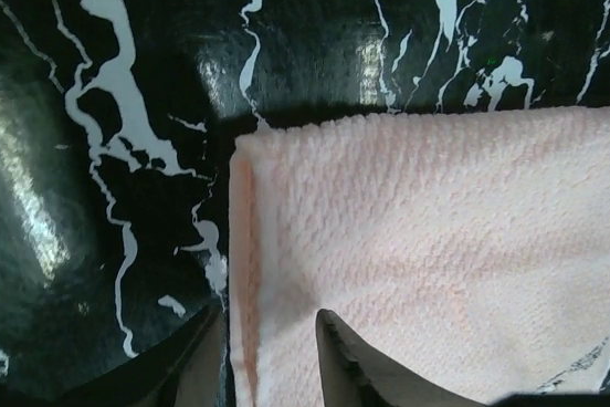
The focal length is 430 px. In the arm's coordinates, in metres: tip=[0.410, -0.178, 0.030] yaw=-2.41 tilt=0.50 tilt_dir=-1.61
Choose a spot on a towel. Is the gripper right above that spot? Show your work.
Towel: at (463, 237)
Spot straight below the gripper: (260, 305)
Gap right in the picture ~ 0.086 m
Gap up in the picture ~ 0.016 m
Picture right, in the arm's axes = (cos(yaw), sin(yaw)) = (cos(-2.41), sin(-2.41)) = (-0.744, -0.668)
Picture up, in the arm's axes = (-sin(yaw), cos(yaw)) = (0.668, -0.744)
Move = gap right * picture right + gap up * picture up = 0.086 * (-0.744, -0.668) + 0.016 * (0.668, -0.744) = (-0.053, -0.069) m
Target = tip + move = (0.410, -0.178) + (-0.053, -0.069) = (0.357, -0.247) m
Distance to move = sqrt((-0.053)**2 + (-0.069)**2) = 0.087 m
Lined up (within 0.02 m)? 0.087 >= 0.02, so no
